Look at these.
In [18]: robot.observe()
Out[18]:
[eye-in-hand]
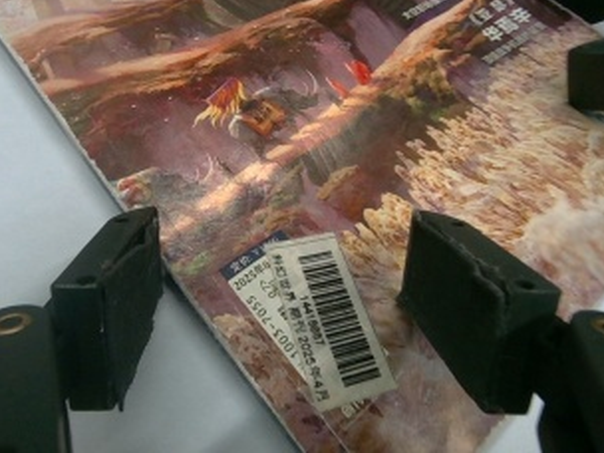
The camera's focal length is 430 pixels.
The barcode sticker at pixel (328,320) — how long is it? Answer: 3.9 centimeters
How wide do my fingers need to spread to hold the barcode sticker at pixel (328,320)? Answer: 1.8 centimeters
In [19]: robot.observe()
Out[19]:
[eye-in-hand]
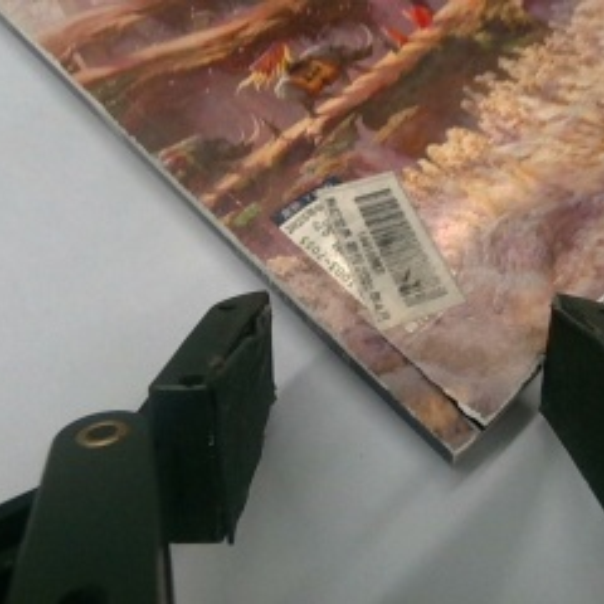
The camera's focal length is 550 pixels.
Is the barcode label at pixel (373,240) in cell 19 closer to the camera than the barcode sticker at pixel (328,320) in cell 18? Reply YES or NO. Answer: NO
